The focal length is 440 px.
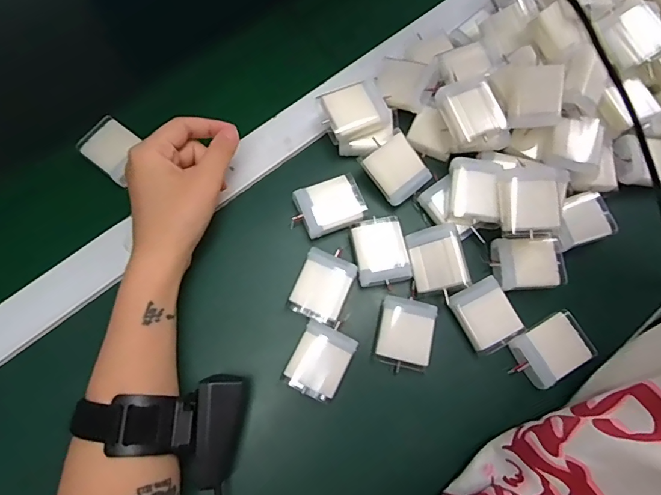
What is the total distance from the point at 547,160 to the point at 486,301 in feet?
0.436

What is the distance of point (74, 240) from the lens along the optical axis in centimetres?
71.8

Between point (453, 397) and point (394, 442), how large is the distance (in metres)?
0.057

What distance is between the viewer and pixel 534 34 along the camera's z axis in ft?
1.199

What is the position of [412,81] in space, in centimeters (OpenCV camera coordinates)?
(7.0, -14.2, 37.8)

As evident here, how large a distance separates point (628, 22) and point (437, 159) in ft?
0.702

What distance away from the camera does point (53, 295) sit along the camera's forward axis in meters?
0.967

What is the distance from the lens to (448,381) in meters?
0.346

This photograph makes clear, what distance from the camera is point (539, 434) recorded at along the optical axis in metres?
0.274

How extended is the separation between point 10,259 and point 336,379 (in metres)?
0.575

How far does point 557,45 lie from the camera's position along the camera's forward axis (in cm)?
36.3

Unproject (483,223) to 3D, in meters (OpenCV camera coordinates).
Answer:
(0.122, -0.019, 0.351)

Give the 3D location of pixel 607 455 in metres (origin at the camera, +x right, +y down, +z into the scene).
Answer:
(0.140, 0.105, 0.224)

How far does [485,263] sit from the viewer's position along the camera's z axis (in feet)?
1.205

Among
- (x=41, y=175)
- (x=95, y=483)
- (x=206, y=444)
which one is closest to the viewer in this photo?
(x=95, y=483)

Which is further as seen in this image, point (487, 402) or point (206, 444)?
point (487, 402)

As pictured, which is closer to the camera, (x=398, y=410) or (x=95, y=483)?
(x=95, y=483)

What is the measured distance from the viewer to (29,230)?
26.36 inches

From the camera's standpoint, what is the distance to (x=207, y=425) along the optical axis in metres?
0.295

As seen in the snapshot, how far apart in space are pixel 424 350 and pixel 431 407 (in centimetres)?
4.7

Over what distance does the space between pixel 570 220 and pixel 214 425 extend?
331 millimetres

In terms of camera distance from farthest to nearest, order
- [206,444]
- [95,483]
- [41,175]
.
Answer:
1. [41,175]
2. [206,444]
3. [95,483]

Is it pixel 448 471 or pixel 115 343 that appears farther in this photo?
pixel 448 471
